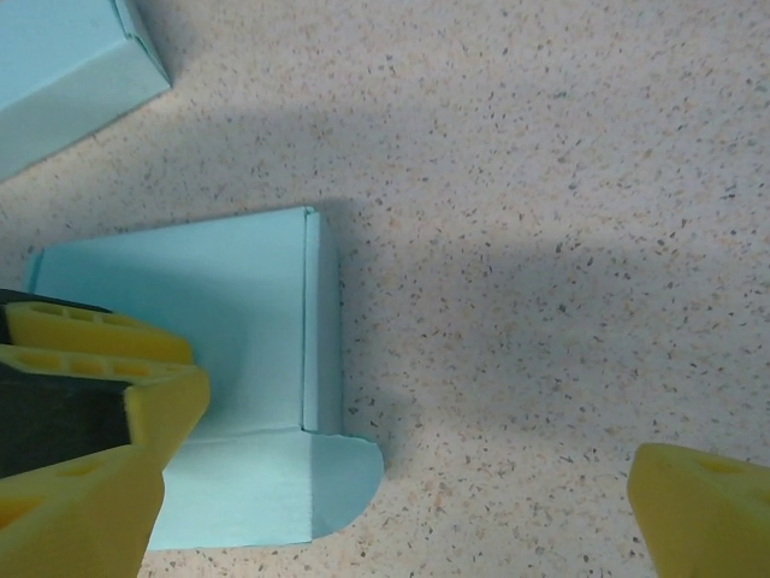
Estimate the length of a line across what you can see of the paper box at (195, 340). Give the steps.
Actual size ~ 14.6 cm
Edge pixels: (170, 227), (242, 546)
Apparent size = sqrt((242 - 170)**2 + (546 - 227)**2) = 327 px
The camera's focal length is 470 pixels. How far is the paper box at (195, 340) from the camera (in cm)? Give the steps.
Depth = focal length * actual size / apparent size = 470 * 14.6 / 327 = 21.0 cm
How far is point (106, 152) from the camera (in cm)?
31.2
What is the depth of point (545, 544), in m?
0.191
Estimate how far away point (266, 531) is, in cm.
17.7
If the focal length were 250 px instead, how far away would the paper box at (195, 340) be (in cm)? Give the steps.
Depth = focal length * actual size / apparent size = 250 * 14.6 / 327 = 11.2 cm
